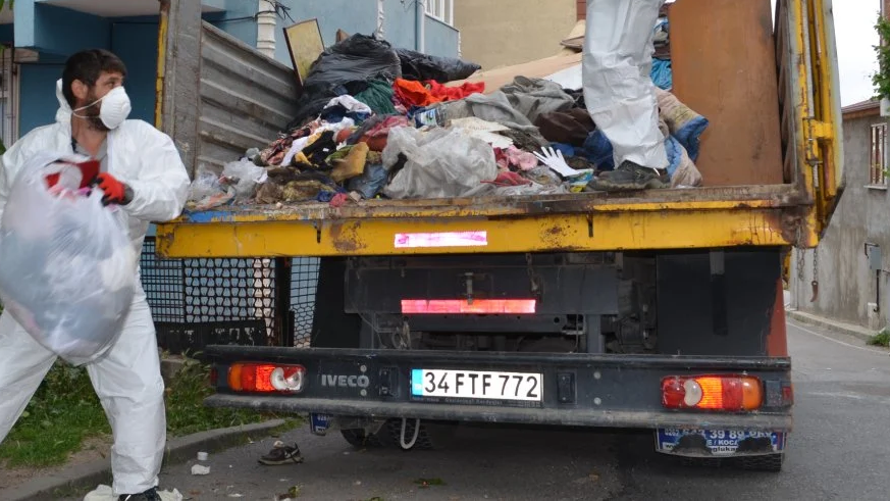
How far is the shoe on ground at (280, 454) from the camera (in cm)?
563.3
